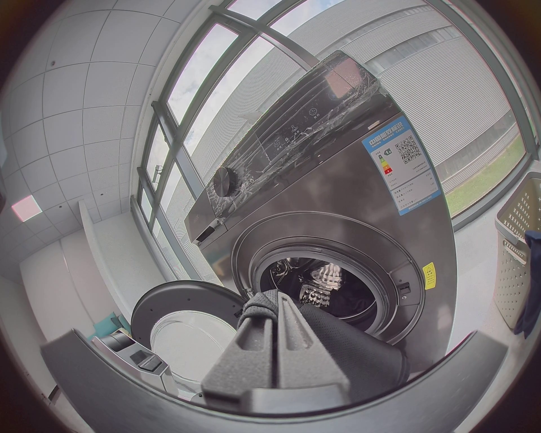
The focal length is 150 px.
(1) How much depth separates the point at x=221, y=209 from the point at x=298, y=268? Answer in mm. A rough figure will do. Tell me briefly.
Solution: 351 millimetres.
(2) Is it the case that the point at x=147, y=178 is closer to the camera than the point at x=396, y=251? Write 1 for yes and 0 for no.
Solution: 0
(3) Which is farther from the spot the photo was taken from, the point at x=344, y=168 or the point at x=209, y=230? Tell me briefly.
Solution: The point at x=209, y=230.
(4) Depth of the point at x=143, y=238 from the viewer? Answer in mm. A rough figure will do. Tell me briefly.
Solution: That's 2868 millimetres.
